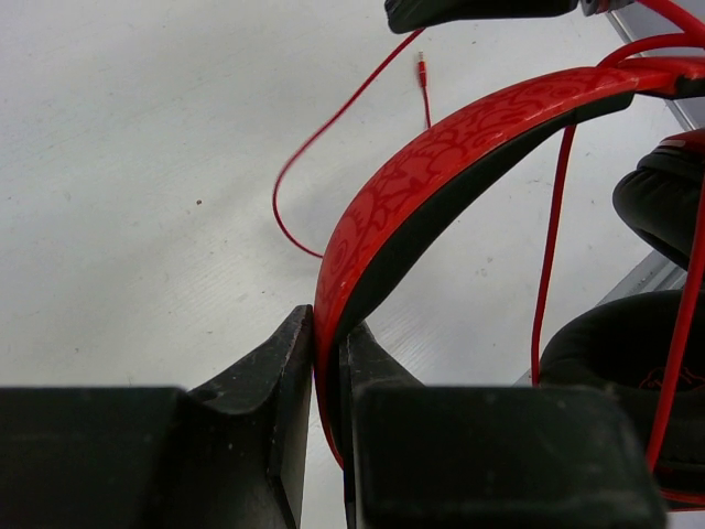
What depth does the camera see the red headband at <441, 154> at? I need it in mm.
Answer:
Approximately 99 mm
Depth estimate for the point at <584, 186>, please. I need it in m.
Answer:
Approximately 0.464 m
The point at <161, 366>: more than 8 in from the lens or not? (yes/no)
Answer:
Yes
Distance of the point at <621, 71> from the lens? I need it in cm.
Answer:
Approximately 10.1 cm
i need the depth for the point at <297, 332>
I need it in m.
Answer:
Approximately 0.111 m
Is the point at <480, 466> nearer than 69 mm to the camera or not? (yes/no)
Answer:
Yes
